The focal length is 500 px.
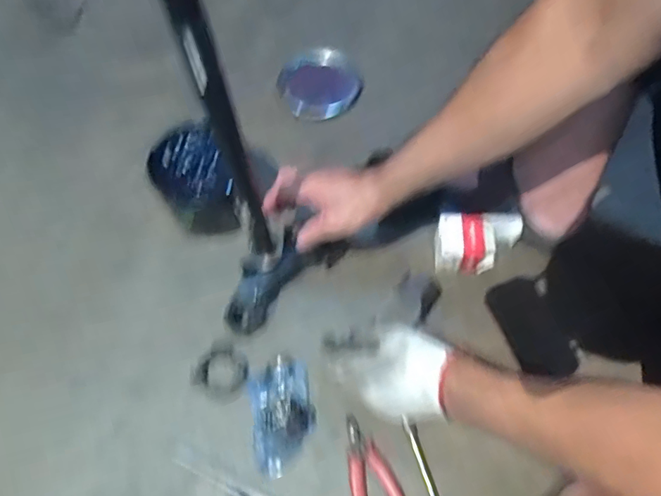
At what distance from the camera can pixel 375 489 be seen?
21.05 inches

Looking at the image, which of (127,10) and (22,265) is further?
(127,10)

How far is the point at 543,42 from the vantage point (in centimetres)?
39.8

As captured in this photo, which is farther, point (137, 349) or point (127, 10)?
point (127, 10)

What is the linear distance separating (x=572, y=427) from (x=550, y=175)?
1.147ft

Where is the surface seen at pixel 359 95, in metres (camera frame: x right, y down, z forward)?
(0.046, -0.238, 0.806)

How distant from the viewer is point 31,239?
67.5 cm

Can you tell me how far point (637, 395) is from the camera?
0.328 metres

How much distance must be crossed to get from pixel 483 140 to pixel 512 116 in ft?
0.109

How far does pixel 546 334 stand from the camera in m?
0.711

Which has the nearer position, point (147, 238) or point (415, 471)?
point (415, 471)

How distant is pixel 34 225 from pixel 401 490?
22.69 inches

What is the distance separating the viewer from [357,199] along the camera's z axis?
54.4 centimetres

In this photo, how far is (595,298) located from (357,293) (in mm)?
349

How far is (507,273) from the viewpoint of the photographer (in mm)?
643

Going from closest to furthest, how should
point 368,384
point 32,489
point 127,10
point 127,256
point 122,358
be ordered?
1. point 368,384
2. point 32,489
3. point 122,358
4. point 127,256
5. point 127,10

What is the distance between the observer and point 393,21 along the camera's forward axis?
906 millimetres

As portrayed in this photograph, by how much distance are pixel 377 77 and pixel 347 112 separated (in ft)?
0.273

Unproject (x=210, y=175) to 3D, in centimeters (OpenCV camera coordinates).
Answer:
(-15.7, -9.4, 67.0)

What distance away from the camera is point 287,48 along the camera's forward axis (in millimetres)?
878

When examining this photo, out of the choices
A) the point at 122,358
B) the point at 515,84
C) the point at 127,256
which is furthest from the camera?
the point at 127,256

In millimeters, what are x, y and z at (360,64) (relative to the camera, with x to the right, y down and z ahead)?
(50, -298, 839)

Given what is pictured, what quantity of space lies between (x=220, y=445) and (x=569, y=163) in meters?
0.511
